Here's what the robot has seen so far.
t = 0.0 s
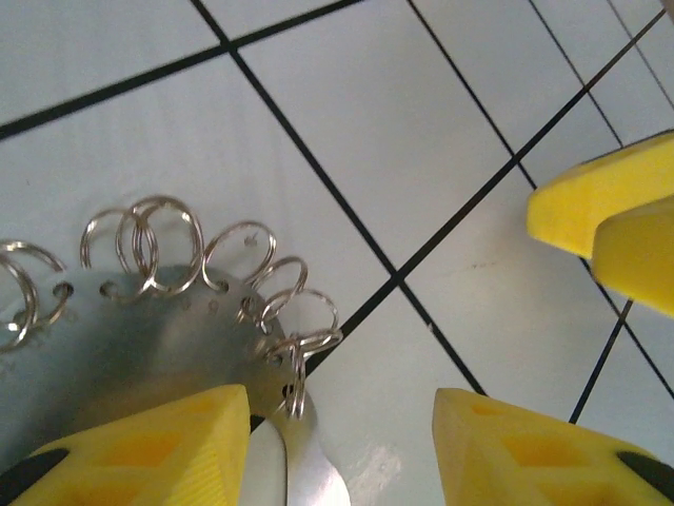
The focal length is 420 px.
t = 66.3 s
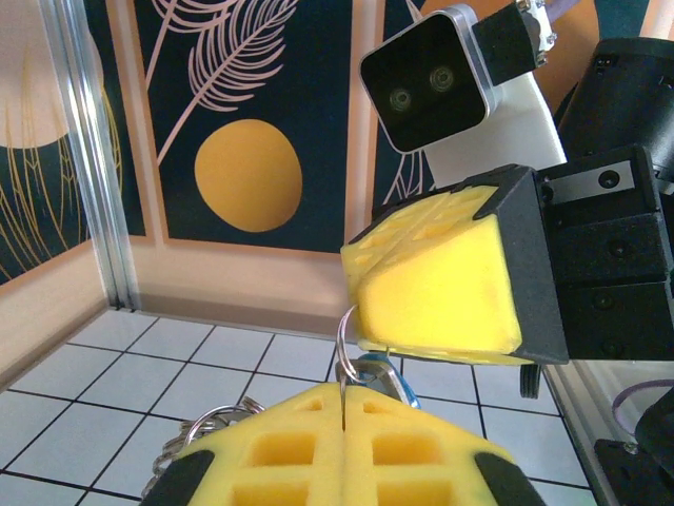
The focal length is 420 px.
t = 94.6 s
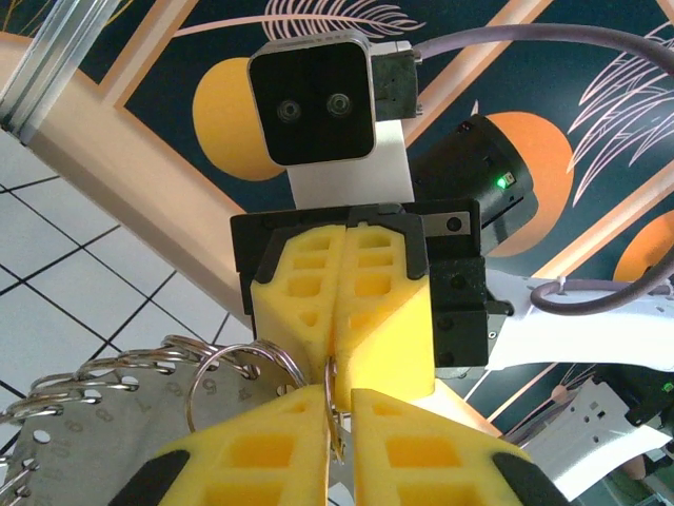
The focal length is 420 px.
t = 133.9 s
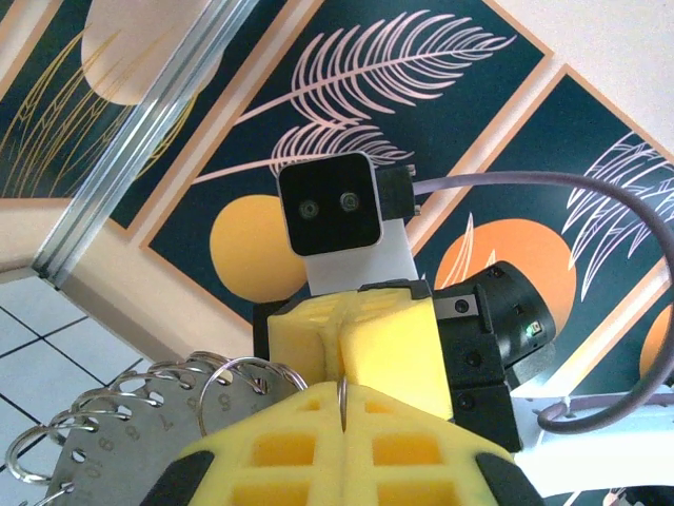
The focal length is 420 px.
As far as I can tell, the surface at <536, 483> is 10.7 inches from the camera.
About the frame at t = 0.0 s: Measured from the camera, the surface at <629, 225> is 3.5 inches away.
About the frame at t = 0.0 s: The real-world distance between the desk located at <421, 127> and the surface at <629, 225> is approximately 4.1 inches.
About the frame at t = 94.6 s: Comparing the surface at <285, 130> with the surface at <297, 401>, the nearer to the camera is the surface at <297, 401>.
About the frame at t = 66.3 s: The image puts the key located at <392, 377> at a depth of 3.9 inches.
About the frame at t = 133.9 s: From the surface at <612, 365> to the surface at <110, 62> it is 33.9 inches.
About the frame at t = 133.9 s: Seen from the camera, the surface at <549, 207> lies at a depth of 25.5 inches.
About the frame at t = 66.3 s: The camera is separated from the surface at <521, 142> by 6.4 inches.
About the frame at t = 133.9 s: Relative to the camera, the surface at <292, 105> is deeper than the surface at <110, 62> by 5.5 inches.
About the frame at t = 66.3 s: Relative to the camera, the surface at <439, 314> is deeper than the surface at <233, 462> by 1.4 inches.
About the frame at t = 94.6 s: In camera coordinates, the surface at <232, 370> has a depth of 4.5 inches.
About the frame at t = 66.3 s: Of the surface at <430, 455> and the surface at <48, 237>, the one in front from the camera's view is the surface at <430, 455>.
